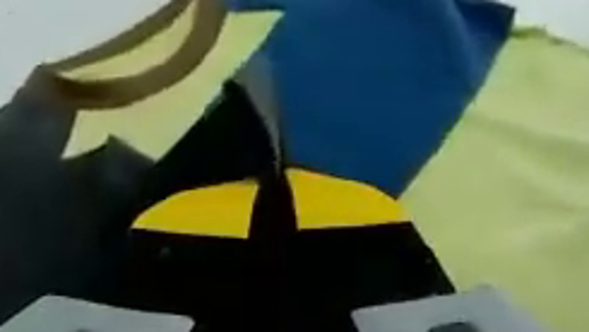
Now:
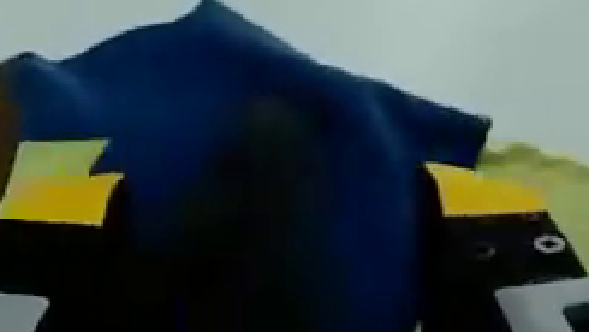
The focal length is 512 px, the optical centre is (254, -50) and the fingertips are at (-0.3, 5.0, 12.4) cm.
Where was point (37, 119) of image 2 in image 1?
[238, 1]
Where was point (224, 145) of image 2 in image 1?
[353, 20]
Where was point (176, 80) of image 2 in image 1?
out of view
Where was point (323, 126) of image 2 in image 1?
[412, 4]
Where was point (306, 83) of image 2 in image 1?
out of view
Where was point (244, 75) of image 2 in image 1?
out of view
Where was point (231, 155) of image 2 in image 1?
[359, 19]
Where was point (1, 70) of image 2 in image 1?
out of view
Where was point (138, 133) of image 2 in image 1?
[302, 12]
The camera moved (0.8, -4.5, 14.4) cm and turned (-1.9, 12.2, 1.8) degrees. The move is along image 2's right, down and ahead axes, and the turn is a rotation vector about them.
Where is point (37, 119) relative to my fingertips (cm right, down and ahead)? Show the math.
Same point in image 1: (238, 1)
Lens distortion: too large to triangulate
Estimated depth ≈ 18.8 cm
Right of the camera ≈ -8.9 cm
Down from the camera ≈ 6.9 cm
Offset = (right, down, depth) - fingertips = (-8.9, 6.9, 18.8) - (-0.3, 5.0, 12.4) = (-8.6, 1.9, 6.4) cm
Would the fingertips close on that exact spot? no
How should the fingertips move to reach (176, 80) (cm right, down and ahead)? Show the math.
Same point in image 1: out of view, so can't triangulate
Estimated depth ≈ 21.1 cm
Right of the camera ≈ -3.3 cm
Down from the camera ≈ 5.5 cm
Offset = (right, down, depth) - fingertips = (-3.3, 5.5, 21.1) - (-0.3, 5.0, 12.4) = (-3.0, 0.5, 8.7) cm
Would the fingertips close on that exact spot? no
